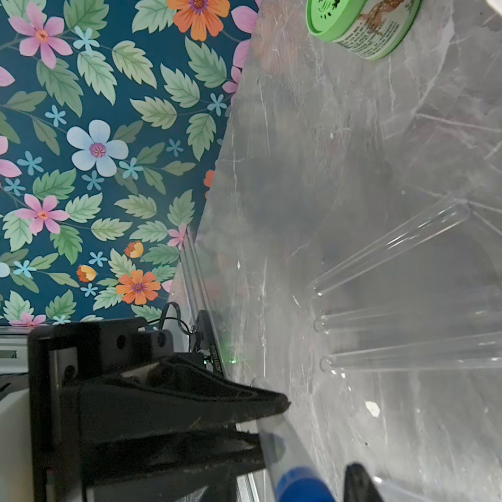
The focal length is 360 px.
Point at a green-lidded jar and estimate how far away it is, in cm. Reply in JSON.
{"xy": [363, 5], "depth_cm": 22.3}
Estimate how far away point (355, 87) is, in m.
0.29
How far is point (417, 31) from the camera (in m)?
0.24
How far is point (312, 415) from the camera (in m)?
0.29
